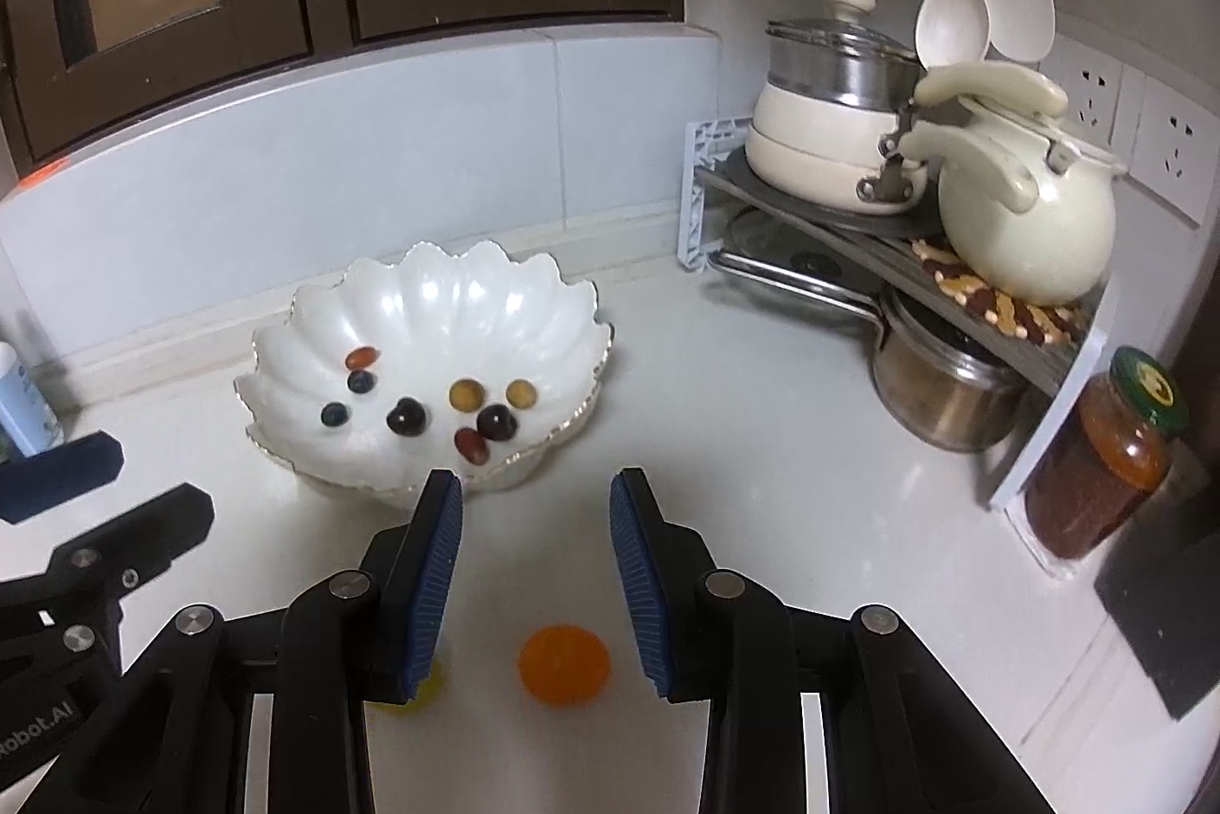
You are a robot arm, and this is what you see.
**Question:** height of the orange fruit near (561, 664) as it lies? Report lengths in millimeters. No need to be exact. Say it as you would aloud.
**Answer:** Thirty-five millimetres.

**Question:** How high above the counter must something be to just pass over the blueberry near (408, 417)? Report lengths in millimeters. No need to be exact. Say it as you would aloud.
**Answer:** Thirty-two millimetres.

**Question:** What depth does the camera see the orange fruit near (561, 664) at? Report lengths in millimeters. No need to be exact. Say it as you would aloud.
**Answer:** Two hundred twenty-three millimetres.

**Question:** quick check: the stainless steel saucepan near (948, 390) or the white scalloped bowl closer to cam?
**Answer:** The stainless steel saucepan.

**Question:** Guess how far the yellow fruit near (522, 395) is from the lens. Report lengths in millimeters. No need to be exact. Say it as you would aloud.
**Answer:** Three hundred ninety-two millimetres.

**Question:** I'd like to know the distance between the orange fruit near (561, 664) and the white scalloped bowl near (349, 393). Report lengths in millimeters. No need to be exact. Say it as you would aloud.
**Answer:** Two hundred eighty-six millimetres.

